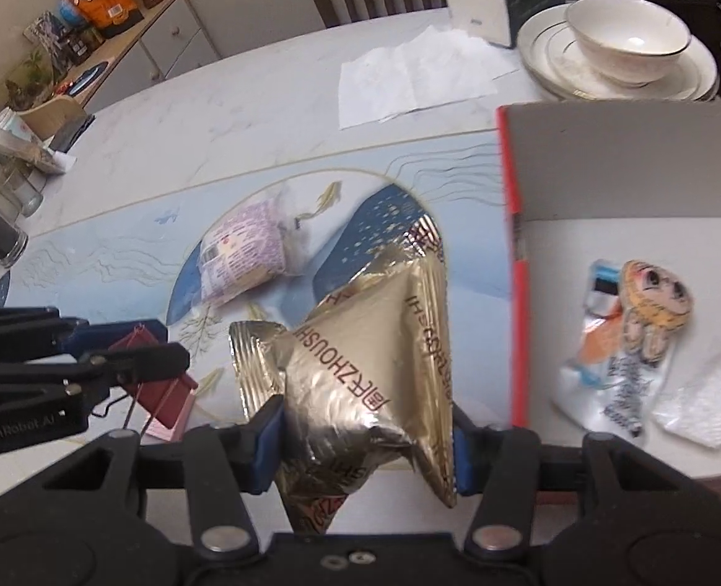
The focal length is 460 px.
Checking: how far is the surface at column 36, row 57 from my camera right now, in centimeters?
83.8 centimeters, roughly.
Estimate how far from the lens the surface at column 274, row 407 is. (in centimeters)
The depth is 12.3 centimeters.
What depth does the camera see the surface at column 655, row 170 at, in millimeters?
The surface at column 655, row 170 sits about 262 millimeters away.
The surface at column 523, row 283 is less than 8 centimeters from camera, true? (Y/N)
N.
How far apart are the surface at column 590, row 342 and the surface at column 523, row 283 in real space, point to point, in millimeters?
Around 109 millimeters, point to point.
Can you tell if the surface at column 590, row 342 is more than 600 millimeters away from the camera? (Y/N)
N.
